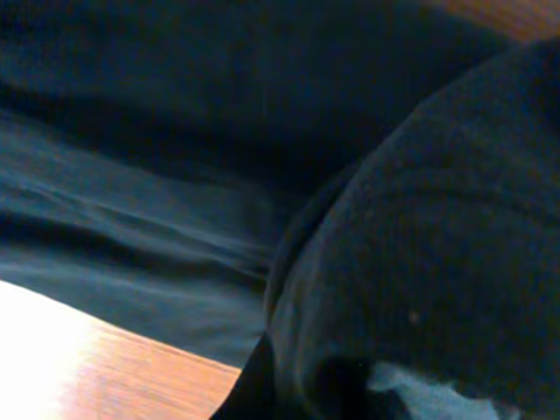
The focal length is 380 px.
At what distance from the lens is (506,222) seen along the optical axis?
7.4 centimetres

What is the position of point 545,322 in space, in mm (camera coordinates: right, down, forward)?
(49, 21, 67)

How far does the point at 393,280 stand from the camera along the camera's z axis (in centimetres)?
6.6

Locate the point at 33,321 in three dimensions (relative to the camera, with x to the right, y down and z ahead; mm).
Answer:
(-113, 51, 177)

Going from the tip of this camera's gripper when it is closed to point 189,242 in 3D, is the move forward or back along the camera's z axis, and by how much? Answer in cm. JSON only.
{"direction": "forward", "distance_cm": 3.4}

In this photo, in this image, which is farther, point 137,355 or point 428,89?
point 137,355

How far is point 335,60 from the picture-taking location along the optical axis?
98mm

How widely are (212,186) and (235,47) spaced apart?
40 mm

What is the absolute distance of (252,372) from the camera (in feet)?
0.225

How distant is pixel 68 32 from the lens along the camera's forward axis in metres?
0.099

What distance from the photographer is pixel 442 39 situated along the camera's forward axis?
9.4cm

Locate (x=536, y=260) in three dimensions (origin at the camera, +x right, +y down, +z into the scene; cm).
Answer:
(5.0, 1.0, 7.2)

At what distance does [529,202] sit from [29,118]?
0.132 metres

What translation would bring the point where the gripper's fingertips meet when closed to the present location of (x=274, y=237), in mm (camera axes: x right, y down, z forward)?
(-6, -26, 24)

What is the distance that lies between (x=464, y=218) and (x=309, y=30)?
59 mm

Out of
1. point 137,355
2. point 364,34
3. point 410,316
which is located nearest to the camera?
point 410,316

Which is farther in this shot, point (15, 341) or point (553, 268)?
point (15, 341)

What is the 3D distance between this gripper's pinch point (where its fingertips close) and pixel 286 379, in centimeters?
2.9

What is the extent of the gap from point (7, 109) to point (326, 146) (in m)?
0.092

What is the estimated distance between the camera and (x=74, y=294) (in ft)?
0.517

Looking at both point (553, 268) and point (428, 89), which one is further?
point (428, 89)

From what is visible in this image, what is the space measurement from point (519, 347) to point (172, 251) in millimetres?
105

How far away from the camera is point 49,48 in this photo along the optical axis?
0.101m

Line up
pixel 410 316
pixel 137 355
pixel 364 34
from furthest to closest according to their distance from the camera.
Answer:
pixel 137 355 > pixel 364 34 > pixel 410 316

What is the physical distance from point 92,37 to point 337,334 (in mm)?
94

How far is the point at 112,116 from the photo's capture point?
110 mm

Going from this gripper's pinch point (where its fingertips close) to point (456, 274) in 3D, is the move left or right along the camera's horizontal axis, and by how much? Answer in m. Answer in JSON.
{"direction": "right", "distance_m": 0.028}
